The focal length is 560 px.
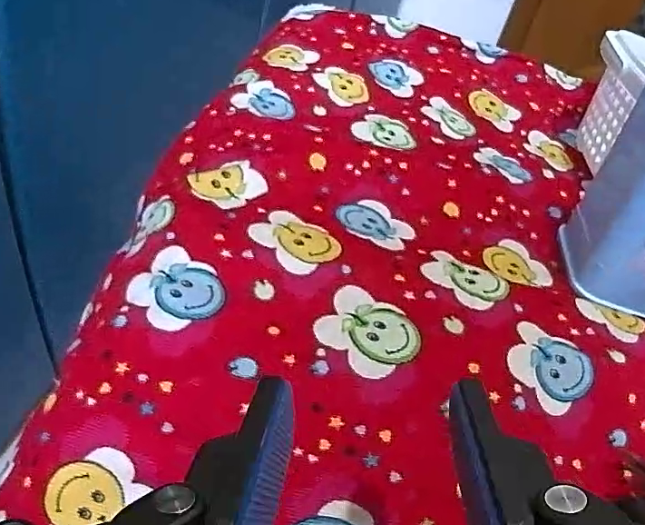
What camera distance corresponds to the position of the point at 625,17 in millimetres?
1176

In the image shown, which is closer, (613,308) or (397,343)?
(397,343)

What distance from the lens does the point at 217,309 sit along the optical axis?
0.672ft

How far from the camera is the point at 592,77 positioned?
1.31m

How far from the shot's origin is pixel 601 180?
264mm

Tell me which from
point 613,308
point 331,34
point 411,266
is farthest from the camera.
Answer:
point 331,34

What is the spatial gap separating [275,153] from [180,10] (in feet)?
1.35

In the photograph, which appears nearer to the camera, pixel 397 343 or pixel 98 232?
pixel 397 343

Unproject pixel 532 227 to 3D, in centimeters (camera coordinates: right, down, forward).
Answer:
(11.7, -1.9, 29.7)

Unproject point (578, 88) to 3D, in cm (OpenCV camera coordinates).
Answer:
(21.2, -14.6, 41.8)

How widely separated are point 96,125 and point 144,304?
17.31 inches

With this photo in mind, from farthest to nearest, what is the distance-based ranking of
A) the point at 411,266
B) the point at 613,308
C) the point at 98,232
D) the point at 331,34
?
1. the point at 98,232
2. the point at 331,34
3. the point at 613,308
4. the point at 411,266

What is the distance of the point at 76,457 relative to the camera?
0.16 meters

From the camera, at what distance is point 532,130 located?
0.37 meters

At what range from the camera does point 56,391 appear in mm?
177

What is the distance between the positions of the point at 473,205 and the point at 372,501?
18.4 centimetres

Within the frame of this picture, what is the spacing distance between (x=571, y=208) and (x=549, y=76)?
6.47 inches

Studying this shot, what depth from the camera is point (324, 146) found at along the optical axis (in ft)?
0.98

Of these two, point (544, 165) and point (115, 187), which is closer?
point (544, 165)

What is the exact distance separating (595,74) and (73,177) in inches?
51.24

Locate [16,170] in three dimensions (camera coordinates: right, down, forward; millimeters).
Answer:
(-298, -86, 480)

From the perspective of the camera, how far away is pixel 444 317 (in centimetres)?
21.9

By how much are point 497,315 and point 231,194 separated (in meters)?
0.13
